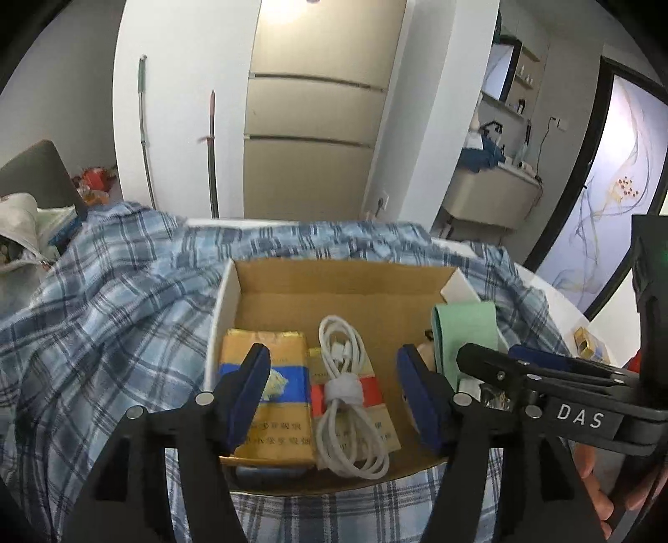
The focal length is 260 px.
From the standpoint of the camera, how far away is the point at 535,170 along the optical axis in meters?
1.337

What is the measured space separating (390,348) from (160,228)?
314 mm

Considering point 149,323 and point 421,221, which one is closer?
point 149,323

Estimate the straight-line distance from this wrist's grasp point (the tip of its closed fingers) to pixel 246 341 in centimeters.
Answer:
5.9

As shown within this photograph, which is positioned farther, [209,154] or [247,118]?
[209,154]

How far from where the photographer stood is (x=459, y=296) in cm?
25.8

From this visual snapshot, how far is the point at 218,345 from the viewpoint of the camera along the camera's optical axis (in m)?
0.154

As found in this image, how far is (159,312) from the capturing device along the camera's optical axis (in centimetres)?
19.8

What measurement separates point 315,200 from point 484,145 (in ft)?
3.069

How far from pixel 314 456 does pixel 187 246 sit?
0.865ft

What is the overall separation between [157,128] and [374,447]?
5.475 feet

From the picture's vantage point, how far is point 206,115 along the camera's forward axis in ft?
3.471

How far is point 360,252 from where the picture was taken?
0.311m

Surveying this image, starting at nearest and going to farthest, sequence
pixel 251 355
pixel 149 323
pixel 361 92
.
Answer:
pixel 251 355, pixel 149 323, pixel 361 92

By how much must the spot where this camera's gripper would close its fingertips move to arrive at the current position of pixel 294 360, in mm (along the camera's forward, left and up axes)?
(18, 24, -13)

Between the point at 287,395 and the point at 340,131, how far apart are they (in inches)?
38.33

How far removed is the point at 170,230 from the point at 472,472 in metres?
0.363

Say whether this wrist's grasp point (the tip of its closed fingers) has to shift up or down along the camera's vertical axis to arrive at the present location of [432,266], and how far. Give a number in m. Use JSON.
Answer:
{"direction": "up", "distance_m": 0.051}

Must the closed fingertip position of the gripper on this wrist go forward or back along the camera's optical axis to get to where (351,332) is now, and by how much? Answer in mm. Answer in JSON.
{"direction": "forward", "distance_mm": 51}

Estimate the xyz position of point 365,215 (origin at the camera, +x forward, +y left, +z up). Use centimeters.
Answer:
(153.9, -19.6, 40.7)

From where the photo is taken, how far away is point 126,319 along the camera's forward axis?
0.165 metres

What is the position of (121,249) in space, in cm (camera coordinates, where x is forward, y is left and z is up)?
(21.7, 24.2, 3.7)

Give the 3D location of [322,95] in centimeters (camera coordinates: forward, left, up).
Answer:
(75.0, 4.2, 67.2)

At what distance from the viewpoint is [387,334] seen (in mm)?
231

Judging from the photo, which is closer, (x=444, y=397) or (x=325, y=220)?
(x=444, y=397)

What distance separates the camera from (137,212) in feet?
0.849

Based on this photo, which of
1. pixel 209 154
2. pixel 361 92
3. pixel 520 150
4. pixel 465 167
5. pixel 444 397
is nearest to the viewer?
pixel 444 397
